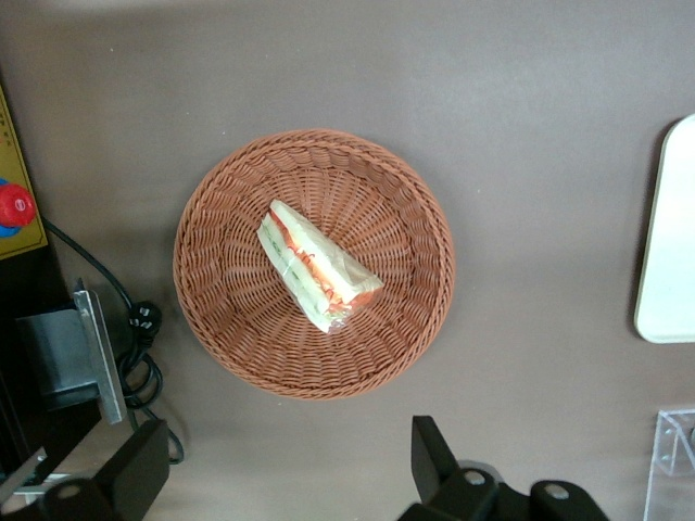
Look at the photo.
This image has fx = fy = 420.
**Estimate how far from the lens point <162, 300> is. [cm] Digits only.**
50.8

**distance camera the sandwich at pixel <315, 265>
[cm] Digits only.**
39.6

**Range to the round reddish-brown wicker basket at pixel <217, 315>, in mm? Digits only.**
480

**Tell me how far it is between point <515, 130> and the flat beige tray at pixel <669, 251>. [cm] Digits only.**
23.8

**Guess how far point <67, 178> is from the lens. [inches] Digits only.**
18.5

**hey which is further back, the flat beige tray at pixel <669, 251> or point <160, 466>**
flat beige tray at pixel <669, 251>

